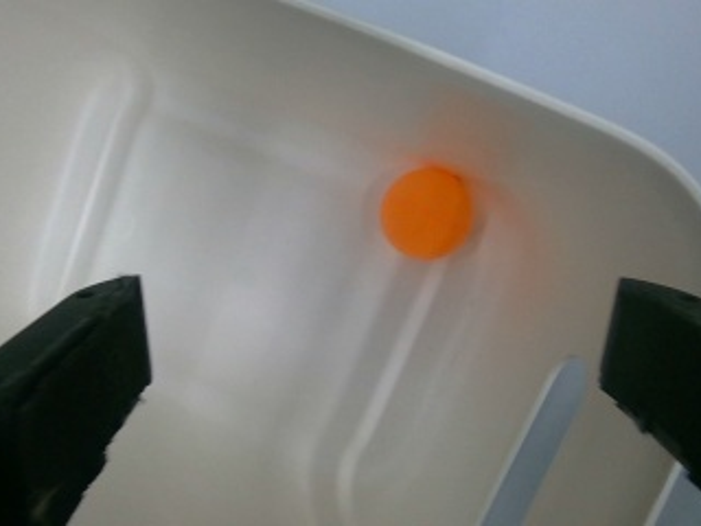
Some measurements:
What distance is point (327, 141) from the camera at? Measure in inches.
about 9.2 inches
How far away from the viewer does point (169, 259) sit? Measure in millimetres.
about 254 millimetres
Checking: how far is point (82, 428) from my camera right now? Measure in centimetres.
about 6.8 centimetres
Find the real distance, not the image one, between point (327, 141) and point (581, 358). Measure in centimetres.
about 16.3 centimetres
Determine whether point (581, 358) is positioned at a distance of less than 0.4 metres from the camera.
yep
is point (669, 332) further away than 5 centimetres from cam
yep
